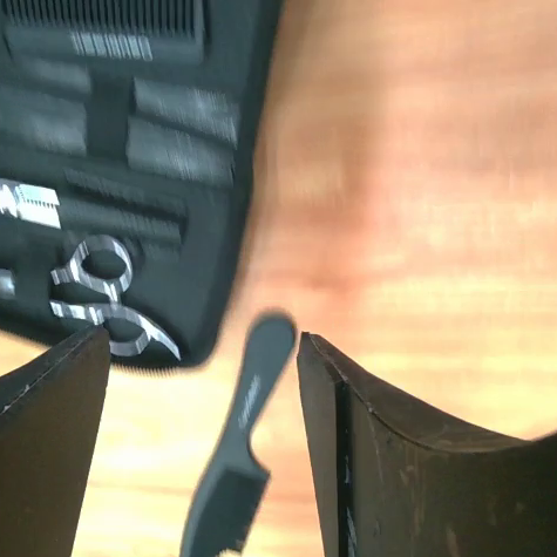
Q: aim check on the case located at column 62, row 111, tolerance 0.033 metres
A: no
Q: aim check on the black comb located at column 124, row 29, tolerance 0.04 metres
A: no
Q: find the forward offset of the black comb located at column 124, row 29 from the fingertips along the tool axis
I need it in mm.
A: 97 millimetres in the pointing direction.
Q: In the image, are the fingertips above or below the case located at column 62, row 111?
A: In the image, the fingertips are below the case located at column 62, row 111.
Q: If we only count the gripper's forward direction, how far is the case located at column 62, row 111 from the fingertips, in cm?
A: The case located at column 62, row 111 is 9.8 centimetres ahead.
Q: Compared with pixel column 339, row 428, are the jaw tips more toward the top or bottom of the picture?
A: The jaw tips are nearer the top of the picture than pixel column 339, row 428.
